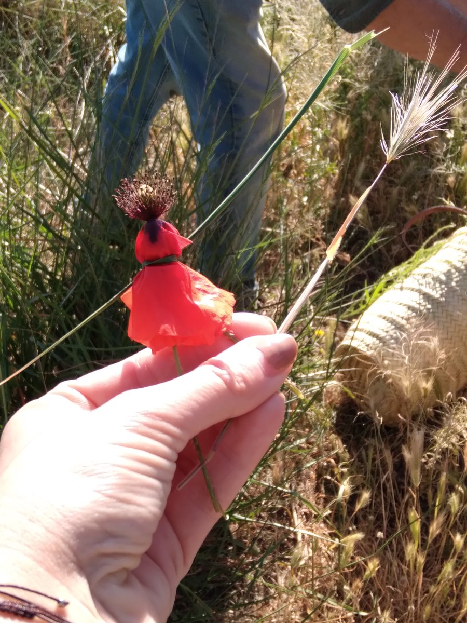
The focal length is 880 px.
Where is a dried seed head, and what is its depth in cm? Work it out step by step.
Position in the image: (146, 196)
Opposite edges: (115, 200), (176, 192)
Apparent size = sqrt((176 - 115)^2 + (200 - 192)^2) = 62 px
Real size ≈ 2.1 cm
Distance from the camera = focal length * real size / apparent size = 880 * 2.1 / 62 = 29.8 cm
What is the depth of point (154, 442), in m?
0.30
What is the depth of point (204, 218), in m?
0.43
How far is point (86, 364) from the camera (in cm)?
41.8
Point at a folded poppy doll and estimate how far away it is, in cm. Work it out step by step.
Position in the image: (167, 277)
Opposite edges: (136, 178), (189, 344)
Apparent size = sqrt((189 - 136)^2 + (344 - 178)^2) = 174 px
Real size ≈ 6.0 cm
Distance from the camera = focal length * real size / apparent size = 880 * 6.0 / 174 = 30.3 cm
